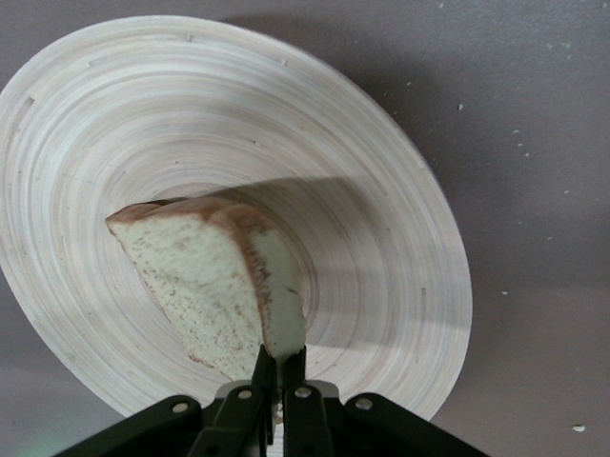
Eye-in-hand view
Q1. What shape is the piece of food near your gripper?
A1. It is roughly a wedge, narrowing towards the gripper.

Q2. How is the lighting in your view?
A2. It is rather dim, with soft shadows falling across the plate and the surface.

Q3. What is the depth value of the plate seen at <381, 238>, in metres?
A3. 0.187

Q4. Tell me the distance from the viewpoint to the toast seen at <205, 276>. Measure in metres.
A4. 0.159

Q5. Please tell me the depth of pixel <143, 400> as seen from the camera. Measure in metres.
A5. 0.297

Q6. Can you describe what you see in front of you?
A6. A piece of what looks like bread, with a brown crust and a pale inside, sits on a round plate with a swirling ring pattern. My black gripper fingers are at the bottom of the view, right at the tip of the piece. The plate rests on a plain greyish-brown surface scattered with a few small crumbs.

